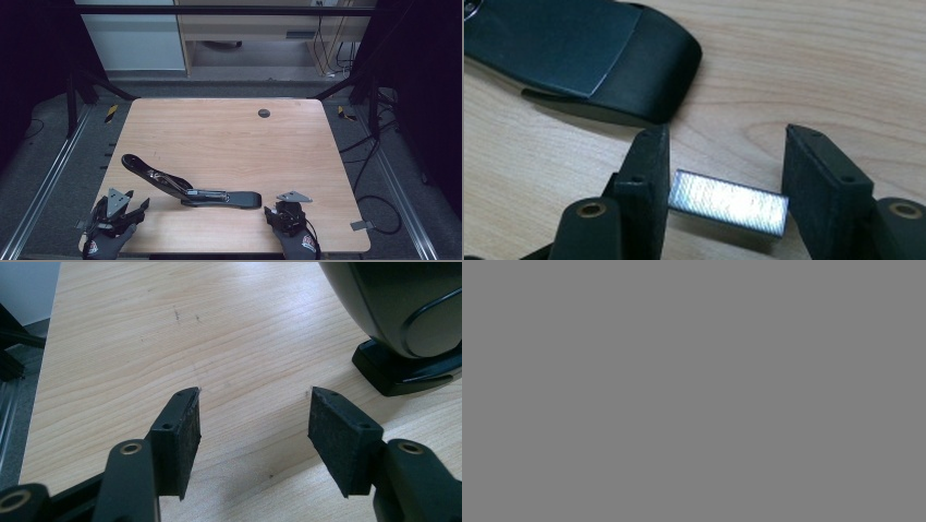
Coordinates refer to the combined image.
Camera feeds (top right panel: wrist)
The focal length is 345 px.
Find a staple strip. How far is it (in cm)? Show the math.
Position in the image: (727, 203)
Endpoints: (671, 189), (785, 217)
Size in pixels = sqrt((785 - 671)^2 + (217 - 189)^2) = 117 px
True size ≈ 2.9 cm
Depth = focal length * true size / size in pixels = 345 * 2.9 / 117 = 8.6 cm
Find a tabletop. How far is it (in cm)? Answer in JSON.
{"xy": [877, 35], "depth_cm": 13.8}
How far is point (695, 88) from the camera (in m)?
0.138
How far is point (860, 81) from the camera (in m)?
0.130
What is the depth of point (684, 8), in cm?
15.6
